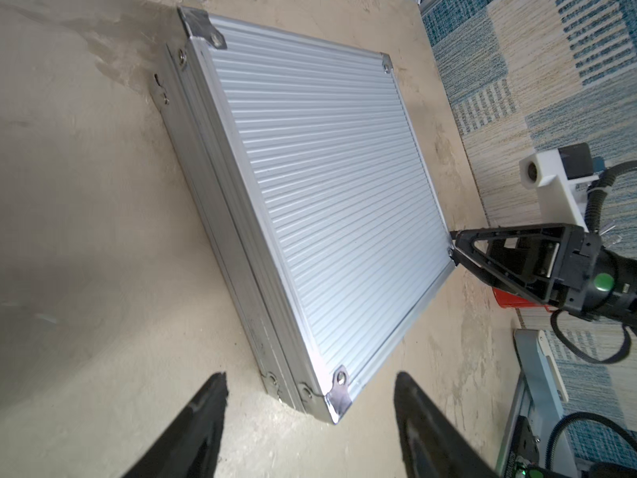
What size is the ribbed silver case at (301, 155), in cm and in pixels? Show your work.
Physical size ≈ 20.6 cm
Edge pixels: (250, 24), (382, 362)
Size in pixels = √((382 − 250)² + (362 − 24)²) = 363 px
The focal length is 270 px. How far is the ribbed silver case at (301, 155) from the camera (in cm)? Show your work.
Distance = focal length × physical size / size in pixels = 270 × 20.6 / 363 = 15.3 cm
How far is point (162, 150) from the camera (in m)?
0.166
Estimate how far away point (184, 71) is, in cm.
13.9
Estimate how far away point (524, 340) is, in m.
0.492
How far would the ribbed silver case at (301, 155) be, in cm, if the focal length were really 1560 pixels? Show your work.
Distance = focal length × physical size / size in pixels = 1560 × 20.6 / 363 = 88.5 cm
